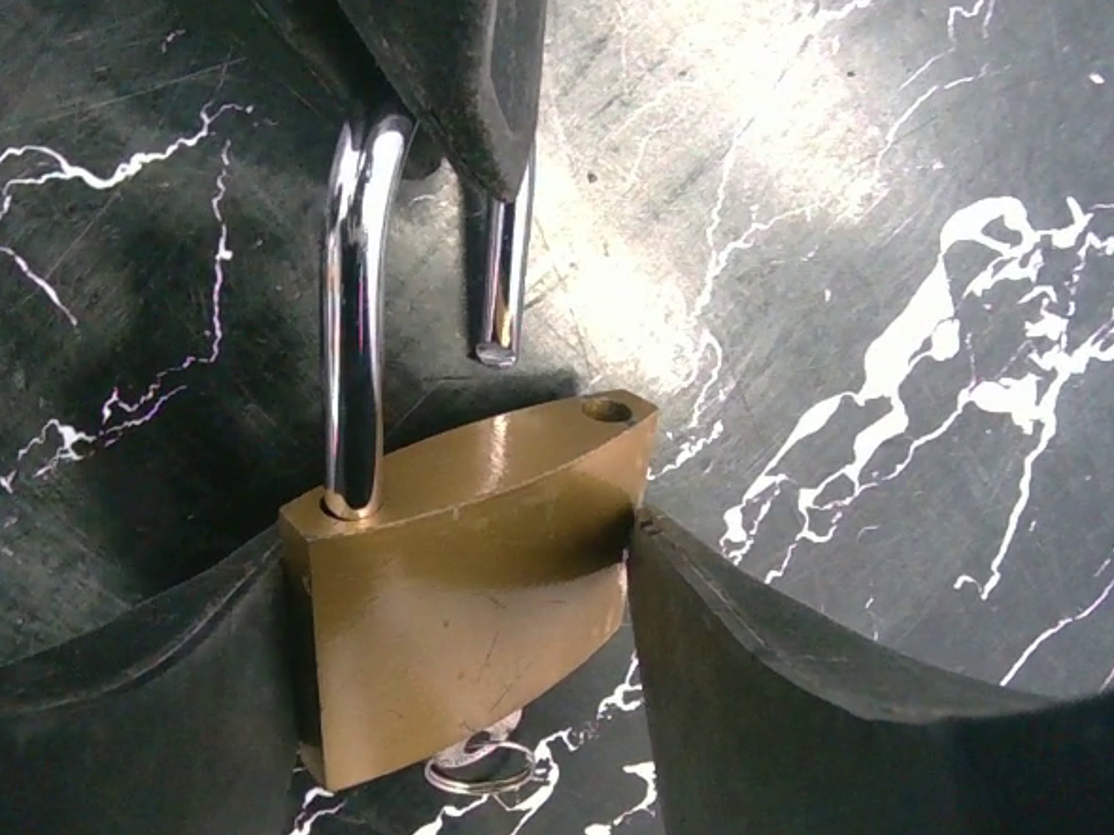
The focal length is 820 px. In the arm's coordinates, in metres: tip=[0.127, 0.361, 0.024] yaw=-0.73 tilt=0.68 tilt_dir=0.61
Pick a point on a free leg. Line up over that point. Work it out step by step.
Free leg: at (501, 282)
Where the gripper would land: (441, 517)
Error right in the image ≈ 0.012 m
Error up in the image ≈ 0.043 m
Image right, in the arm's axes = (cos(yaw), sin(yaw)) = (cos(-0.73), sin(-0.73)) = (0.745, -0.667)
Image up, in the arm's axes = (-sin(yaw), cos(yaw)) = (0.667, 0.745)
Move = error right × image right + error up × image up = 0.012 × (0.745, -0.667) + 0.043 × (0.667, 0.745) = (0.038, 0.024) m
Target = tip + move = (0.127, 0.361) + (0.038, 0.024) = (0.165, 0.385) m
Length of the move = √(0.038² + 0.024²) = 0.045 m
Lined up before the move (within 0.02 m)? 0.045 ≥ 0.02, so no
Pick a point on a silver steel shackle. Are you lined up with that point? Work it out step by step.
Silver steel shackle: at (350, 299)
Where the gripper would land: (441, 517)
Error right in the image ≈ -0.016 m
Error up in the image ≈ 0.042 m
Image right, in the arm's axes = (cos(yaw), sin(yaw)) = (cos(-0.73), sin(-0.73)) = (0.745, -0.667)
Image up, in the arm's axes = (-sin(yaw), cos(yaw)) = (0.667, 0.745)
Move = error right × image right + error up × image up = -0.016 × (0.745, -0.667) + 0.042 × (0.667, 0.745) = (0.016, 0.042) m
Target = tip + move = (0.127, 0.361) + (0.016, 0.042) = (0.143, 0.403) m
Length of the move = √(0.016² + 0.042²) = 0.045 m
Lined up (within 0.02 m)? 0.045 ≥ 0.02, so no
